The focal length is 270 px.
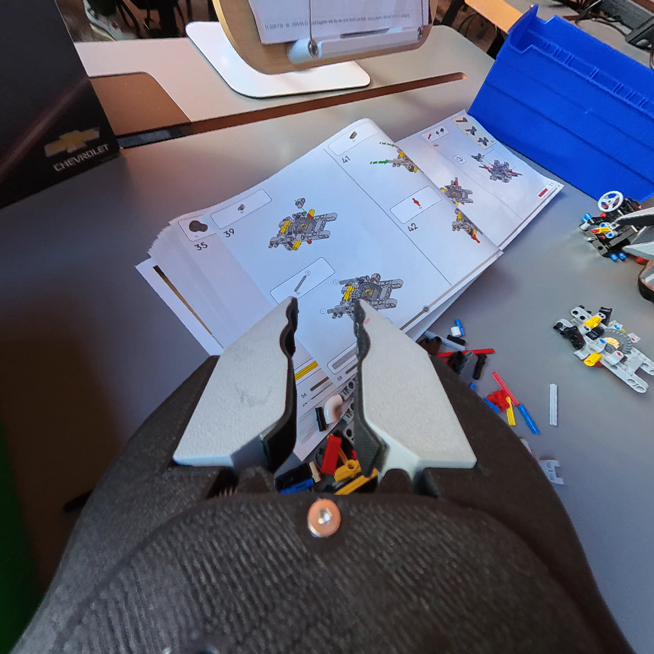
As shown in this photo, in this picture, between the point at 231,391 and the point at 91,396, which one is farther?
the point at 91,396

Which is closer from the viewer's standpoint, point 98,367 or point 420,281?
point 98,367

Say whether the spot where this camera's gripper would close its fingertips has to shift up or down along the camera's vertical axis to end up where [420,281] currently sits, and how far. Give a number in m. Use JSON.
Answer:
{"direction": "up", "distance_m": 0.024}

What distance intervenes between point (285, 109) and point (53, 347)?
35.2cm

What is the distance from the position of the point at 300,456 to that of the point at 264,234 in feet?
0.598

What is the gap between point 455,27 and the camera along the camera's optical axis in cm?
262.5

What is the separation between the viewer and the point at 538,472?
6.1 centimetres

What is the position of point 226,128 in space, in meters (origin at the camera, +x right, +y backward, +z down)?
(-0.111, -0.301, -0.218)

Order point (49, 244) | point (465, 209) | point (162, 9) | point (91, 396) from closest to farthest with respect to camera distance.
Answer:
point (91, 396) → point (49, 244) → point (465, 209) → point (162, 9)

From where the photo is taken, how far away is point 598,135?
14.61 inches

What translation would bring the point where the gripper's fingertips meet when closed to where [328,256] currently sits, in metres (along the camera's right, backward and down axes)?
(0.001, -0.084, -0.046)

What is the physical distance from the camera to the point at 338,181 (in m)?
0.256

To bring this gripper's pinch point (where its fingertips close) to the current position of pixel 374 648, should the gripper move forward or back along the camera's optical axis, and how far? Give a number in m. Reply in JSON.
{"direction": "back", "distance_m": 0.115}

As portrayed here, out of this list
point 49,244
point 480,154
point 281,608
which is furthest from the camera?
point 480,154

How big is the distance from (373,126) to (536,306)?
0.254m

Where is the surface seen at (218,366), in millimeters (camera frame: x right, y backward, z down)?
(-35, -90, 13)

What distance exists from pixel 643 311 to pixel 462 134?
0.333 meters

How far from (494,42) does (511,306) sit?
83.4 centimetres

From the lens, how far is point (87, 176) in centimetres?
23.5

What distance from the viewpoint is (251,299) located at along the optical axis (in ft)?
0.723

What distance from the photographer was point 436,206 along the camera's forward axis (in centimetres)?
25.7

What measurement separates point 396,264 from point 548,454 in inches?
7.83

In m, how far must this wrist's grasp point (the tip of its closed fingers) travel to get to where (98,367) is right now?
0.155

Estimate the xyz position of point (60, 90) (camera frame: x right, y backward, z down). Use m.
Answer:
(-0.189, -0.195, -0.168)

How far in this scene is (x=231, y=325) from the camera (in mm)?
208

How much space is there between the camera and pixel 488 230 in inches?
12.71

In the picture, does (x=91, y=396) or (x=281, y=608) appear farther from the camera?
(x=91, y=396)
